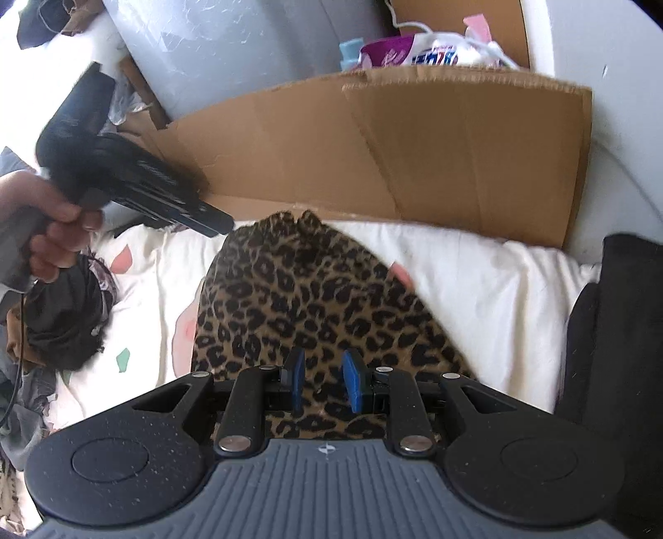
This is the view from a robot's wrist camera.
- Quick one: pixel column 166, row 341 or pixel column 548, row 324, which is farther out from the camera?
- Pixel column 166, row 341.
- Could you estimate how far pixel column 371, row 295 is from the camera? Round it.
- Approx. 31 centimeters.
- Checking: how far is pixel column 226, row 130 from my camera right now? Round it.
- Approx. 48 centimeters.
- Pixel column 350, row 329 — depth? Round it.
- Approx. 29 centimeters.
- What's the distance to pixel column 113, row 251 from the camera position? Round it.
- Approx. 56 centimeters.
- What's the depth of pixel column 337, row 29 in this frame? Round it.
- Approx. 38 centimeters.
